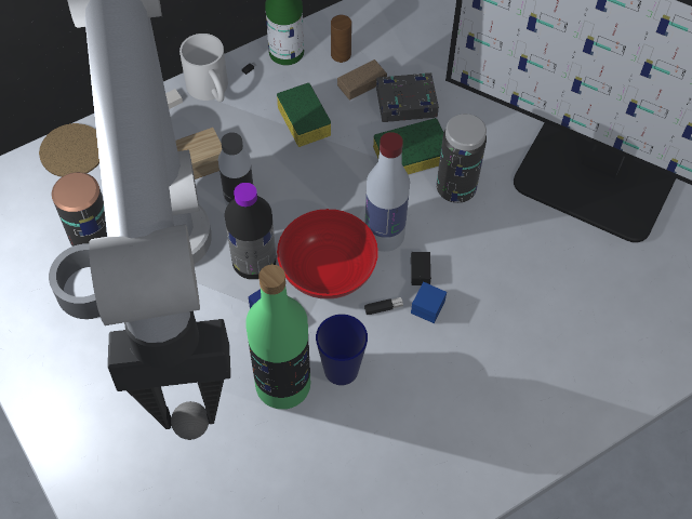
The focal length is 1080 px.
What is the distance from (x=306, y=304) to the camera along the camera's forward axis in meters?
1.543

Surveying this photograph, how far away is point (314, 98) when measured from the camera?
1685 millimetres

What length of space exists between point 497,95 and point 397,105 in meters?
0.166

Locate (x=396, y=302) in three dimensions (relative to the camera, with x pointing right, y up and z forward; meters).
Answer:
(0.072, -0.061, 1.533)

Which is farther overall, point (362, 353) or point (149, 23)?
point (362, 353)

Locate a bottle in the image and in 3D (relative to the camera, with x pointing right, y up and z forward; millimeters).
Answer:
[234, 164], at (-159, 134, 1527)

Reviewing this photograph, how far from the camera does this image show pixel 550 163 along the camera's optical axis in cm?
166.0

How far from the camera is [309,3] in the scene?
86.22 inches

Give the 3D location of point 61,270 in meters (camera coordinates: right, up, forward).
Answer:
(-0.404, -0.016, 1.530)

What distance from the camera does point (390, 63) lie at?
1771mm

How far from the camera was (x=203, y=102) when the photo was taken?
1.726m

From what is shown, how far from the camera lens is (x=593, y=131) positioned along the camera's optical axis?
1572 mm

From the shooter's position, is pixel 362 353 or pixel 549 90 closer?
pixel 362 353

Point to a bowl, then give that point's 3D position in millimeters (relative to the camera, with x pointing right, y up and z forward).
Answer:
(328, 253), at (-26, 9, 1581)

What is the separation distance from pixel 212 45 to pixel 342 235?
387mm

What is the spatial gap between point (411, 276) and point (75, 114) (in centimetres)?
84.5

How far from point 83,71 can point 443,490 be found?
1.060 m

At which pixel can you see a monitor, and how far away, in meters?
[641, 103], 1.477 meters

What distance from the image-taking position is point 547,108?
5.192ft

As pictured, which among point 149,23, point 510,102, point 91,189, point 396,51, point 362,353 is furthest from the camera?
point 396,51
